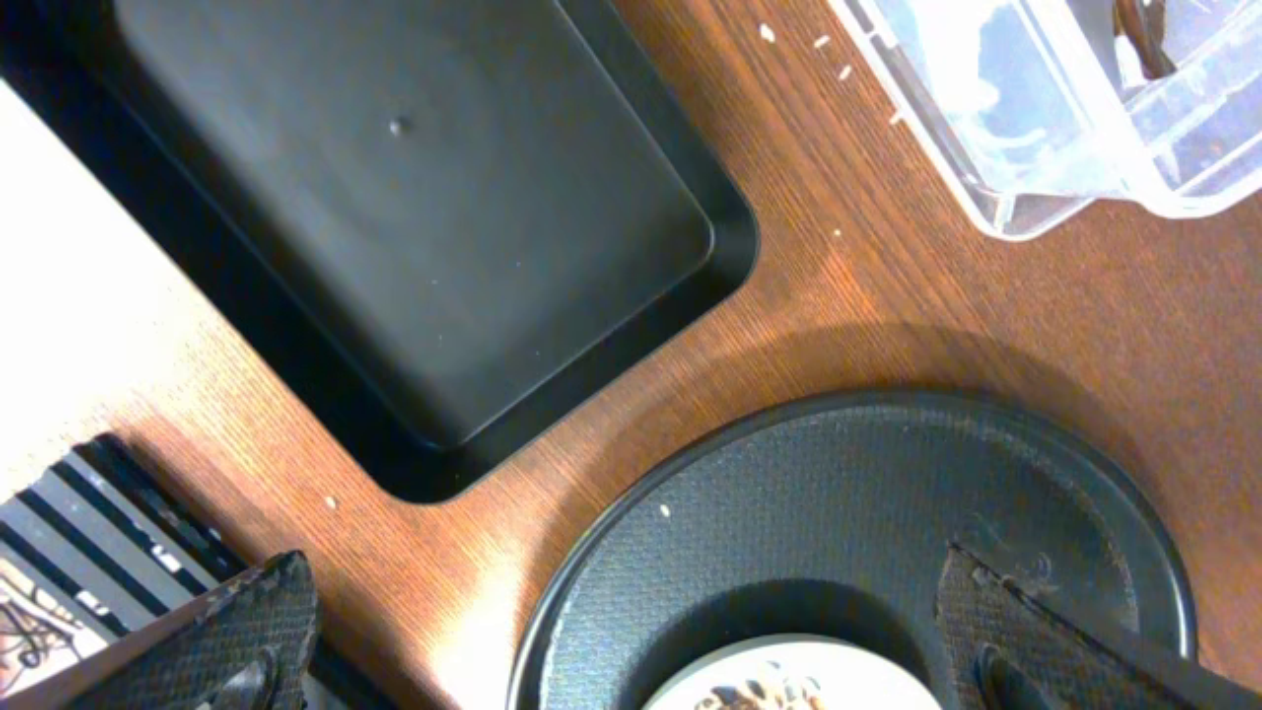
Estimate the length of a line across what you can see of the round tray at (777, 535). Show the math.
True span ≈ 31.2 cm
Opposite edges: (574, 550), (1174, 550)
Span in pixels = 1174 - 574 = 600 px
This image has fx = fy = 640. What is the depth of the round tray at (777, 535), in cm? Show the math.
Distance from the camera = focal length * true span / span in pixels = 640 * 31.2 / 600 = 33.3 cm
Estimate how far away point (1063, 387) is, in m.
0.324
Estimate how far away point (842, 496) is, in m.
0.324
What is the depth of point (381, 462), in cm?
27.9
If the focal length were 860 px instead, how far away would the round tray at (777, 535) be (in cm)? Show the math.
Distance from the camera = focal length * true span / span in pixels = 860 * 31.2 / 600 = 44.7 cm
